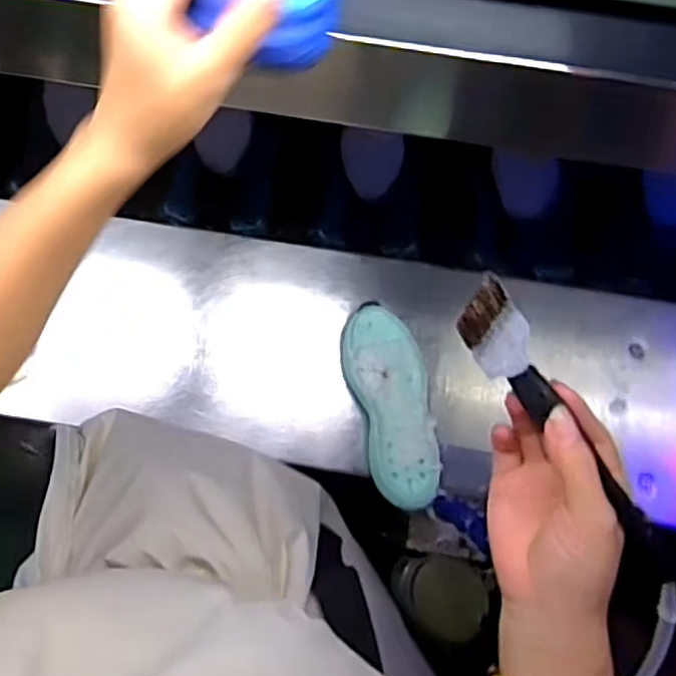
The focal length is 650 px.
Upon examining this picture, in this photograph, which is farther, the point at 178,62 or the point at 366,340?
the point at 366,340

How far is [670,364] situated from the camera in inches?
31.88

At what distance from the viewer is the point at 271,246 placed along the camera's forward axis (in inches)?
29.15

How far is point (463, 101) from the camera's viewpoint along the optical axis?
0.762 meters

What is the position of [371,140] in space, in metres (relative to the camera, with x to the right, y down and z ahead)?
(0.039, -0.239, 0.777)

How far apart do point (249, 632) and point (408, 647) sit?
419mm

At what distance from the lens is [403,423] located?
716 mm

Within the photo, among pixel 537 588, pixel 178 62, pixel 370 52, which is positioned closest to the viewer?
pixel 178 62

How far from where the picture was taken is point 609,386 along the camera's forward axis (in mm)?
786

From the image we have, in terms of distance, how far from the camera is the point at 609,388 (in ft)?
2.578

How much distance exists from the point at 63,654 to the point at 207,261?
0.521 m

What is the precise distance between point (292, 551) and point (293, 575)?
0.017 m

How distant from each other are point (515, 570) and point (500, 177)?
544 mm

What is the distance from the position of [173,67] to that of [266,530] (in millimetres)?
355

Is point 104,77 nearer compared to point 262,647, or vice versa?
point 104,77

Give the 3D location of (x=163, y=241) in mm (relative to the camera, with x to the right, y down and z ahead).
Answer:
(-202, -111, 725)

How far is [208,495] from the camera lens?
20.29 inches

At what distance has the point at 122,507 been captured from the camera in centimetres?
50.9

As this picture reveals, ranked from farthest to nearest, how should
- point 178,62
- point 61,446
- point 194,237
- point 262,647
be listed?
point 194,237 → point 61,446 → point 262,647 → point 178,62

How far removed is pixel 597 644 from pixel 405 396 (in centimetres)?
34.5

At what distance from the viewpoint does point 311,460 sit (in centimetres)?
69.9

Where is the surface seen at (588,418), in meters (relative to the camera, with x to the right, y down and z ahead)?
(0.130, 0.038, 0.398)

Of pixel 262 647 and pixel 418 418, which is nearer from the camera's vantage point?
pixel 262 647
